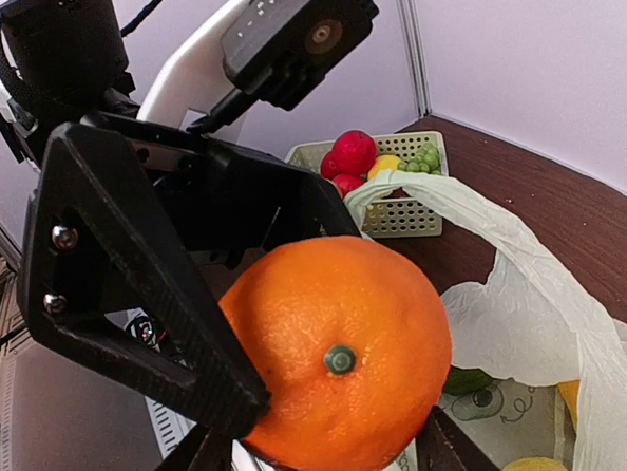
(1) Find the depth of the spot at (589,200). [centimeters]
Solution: about 49.2 cm
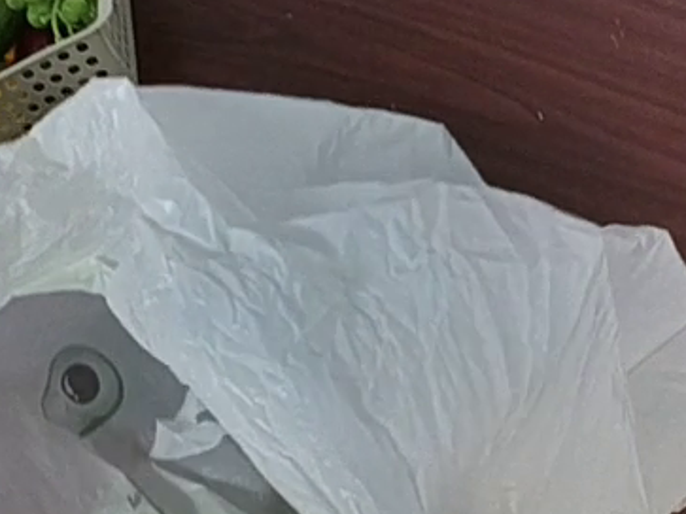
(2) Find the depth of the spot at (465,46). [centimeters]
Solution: about 42.3 cm
